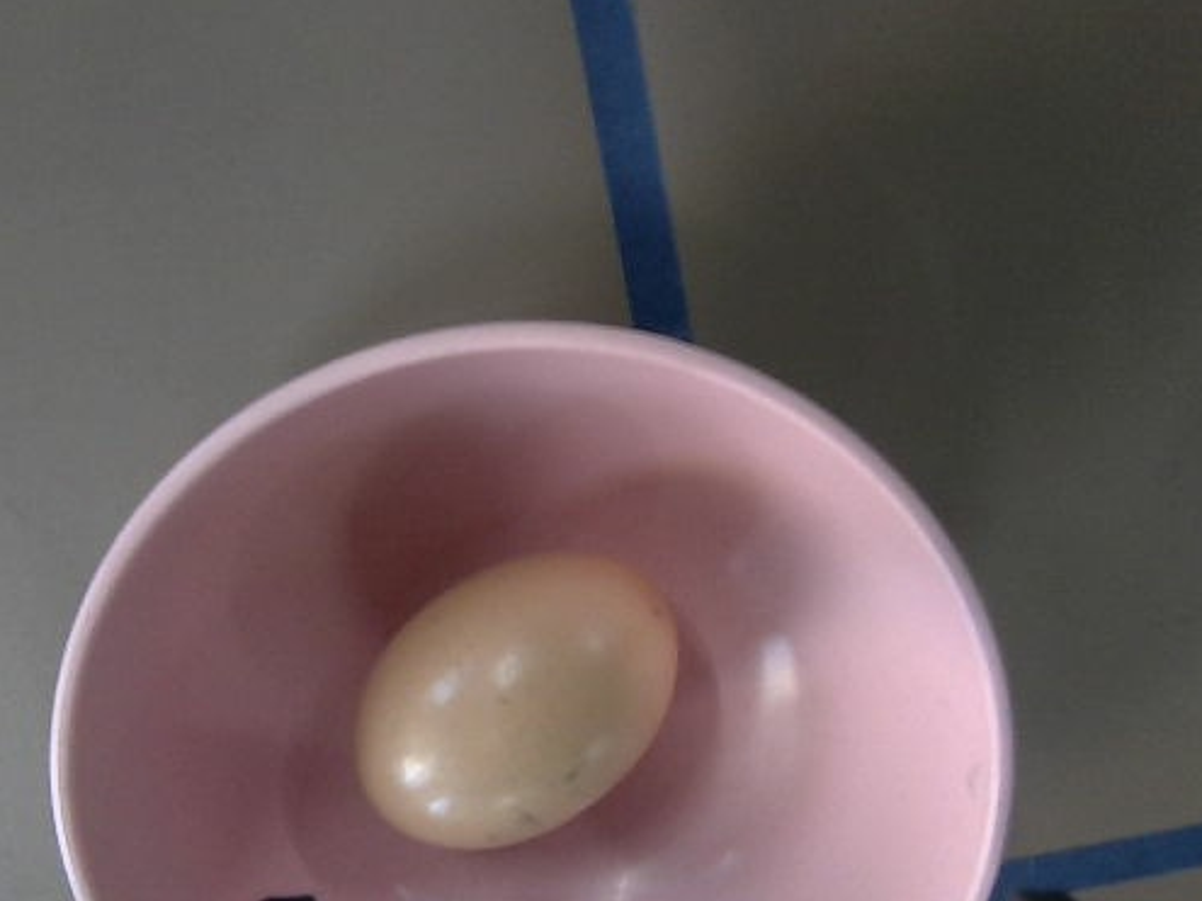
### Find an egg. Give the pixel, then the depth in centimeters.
(513, 698), 17.8 cm

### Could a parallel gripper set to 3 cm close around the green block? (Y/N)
Can't see any green block

